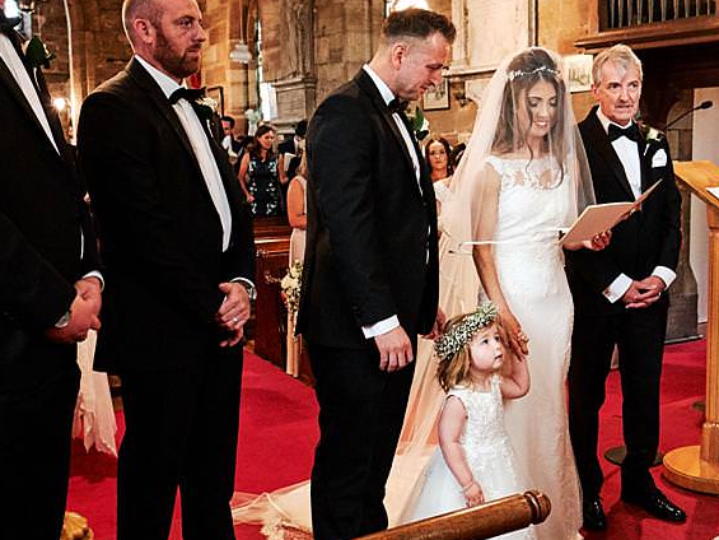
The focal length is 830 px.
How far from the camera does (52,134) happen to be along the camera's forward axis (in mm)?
1840

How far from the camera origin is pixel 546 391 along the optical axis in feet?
9.14

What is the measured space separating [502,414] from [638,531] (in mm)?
900

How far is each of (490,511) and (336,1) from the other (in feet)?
30.3

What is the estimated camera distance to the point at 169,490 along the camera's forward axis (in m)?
2.26

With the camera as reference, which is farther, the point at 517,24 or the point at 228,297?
the point at 517,24

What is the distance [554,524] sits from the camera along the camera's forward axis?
280cm

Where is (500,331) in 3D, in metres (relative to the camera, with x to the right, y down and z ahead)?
(0.46, 0.20, 2.64)

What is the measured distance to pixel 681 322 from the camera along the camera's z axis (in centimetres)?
610

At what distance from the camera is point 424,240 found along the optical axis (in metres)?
2.37

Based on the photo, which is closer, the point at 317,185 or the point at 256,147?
the point at 317,185

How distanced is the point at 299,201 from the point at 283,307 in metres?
0.76

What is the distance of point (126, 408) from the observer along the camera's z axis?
2.30m

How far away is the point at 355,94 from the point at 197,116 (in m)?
0.48

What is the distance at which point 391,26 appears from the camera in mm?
2292

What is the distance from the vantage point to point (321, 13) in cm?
1014

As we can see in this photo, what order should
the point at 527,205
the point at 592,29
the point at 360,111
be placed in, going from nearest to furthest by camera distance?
1. the point at 360,111
2. the point at 527,205
3. the point at 592,29

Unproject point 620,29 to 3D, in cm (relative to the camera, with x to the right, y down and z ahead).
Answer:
(165, -152, 505)

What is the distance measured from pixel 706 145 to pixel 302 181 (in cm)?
324

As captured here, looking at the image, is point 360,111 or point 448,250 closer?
point 360,111

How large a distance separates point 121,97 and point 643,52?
3.93 m

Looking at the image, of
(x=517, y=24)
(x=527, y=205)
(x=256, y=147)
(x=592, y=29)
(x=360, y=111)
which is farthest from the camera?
(x=256, y=147)

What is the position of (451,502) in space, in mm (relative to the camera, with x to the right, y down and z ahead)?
(283, 708, 2553)
